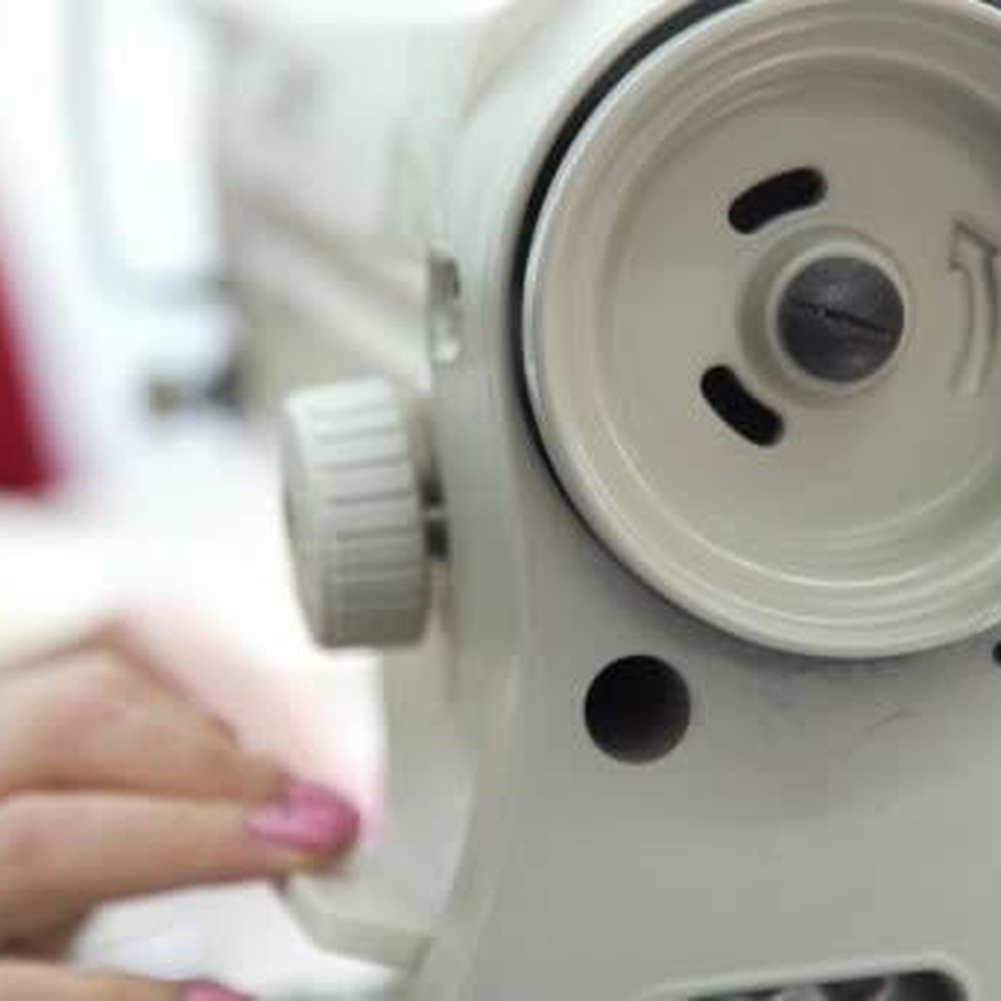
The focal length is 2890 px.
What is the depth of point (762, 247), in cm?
41.6
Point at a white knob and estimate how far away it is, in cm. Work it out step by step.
Location: (355, 516)
Endpoints: (338, 384), (373, 645)
Apparent size = √((373 − 338)² + (645 − 384)²) = 263 px
Real size ≈ 4.2 cm
Depth = focal length × real size / apparent size = 2890 × 4.2 / 263 = 46.2 cm
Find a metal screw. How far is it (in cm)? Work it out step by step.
Location: (841, 320)
Endpoints: (835, 381), (847, 259)
Apparent size = √((847 − 835)² + (381 − 259)²) = 123 px
Real size ≈ 1.8 cm
Depth = focal length × real size / apparent size = 2890 × 1.8 / 123 = 42.3 cm
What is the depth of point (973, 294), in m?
0.422
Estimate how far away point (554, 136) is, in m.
0.404
